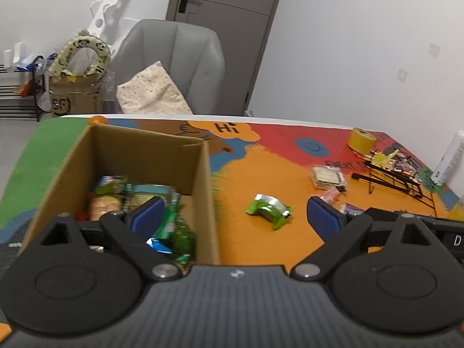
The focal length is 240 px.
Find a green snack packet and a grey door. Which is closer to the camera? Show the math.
Green snack packet: at (268, 211), depth ≈ 34.4 cm
Grey door: at (236, 5), depth ≈ 176.7 cm
Depths: 34.4 < 176.7
Closer to the camera: green snack packet
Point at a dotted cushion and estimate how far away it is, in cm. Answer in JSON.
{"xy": [152, 93], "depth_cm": 96.2}
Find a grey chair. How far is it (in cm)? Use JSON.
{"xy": [174, 60], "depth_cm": 103.4}
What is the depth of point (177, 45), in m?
1.014
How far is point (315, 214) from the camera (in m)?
0.125
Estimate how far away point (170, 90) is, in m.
1.005
